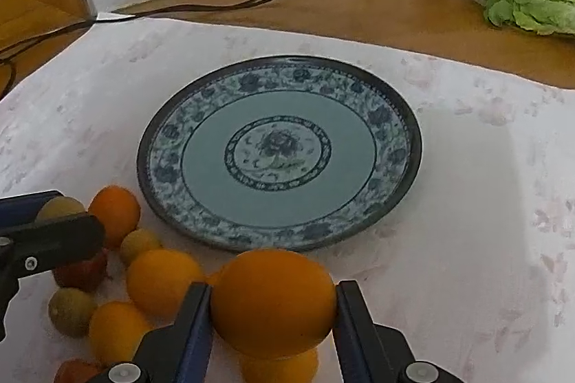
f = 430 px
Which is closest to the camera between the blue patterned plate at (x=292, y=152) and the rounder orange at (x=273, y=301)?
The rounder orange
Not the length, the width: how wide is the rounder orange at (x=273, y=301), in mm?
About 33 mm
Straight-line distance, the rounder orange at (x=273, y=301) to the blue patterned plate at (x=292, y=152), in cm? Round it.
About 17 cm
